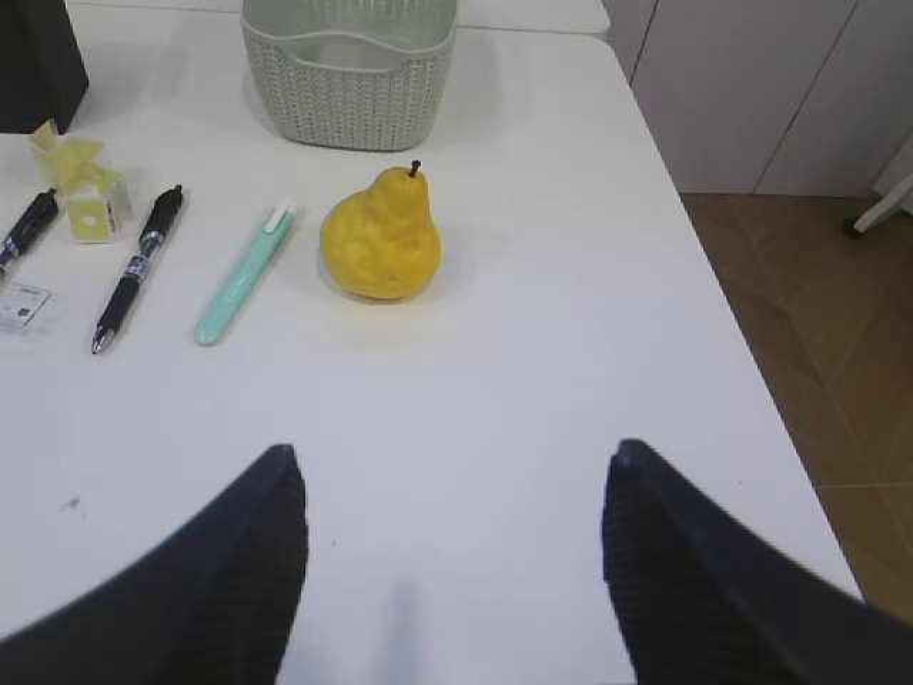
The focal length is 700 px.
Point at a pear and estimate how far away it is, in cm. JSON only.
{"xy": [381, 236], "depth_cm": 40.6}
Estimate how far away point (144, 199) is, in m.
0.484
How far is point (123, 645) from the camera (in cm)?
6.5
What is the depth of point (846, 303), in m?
1.509
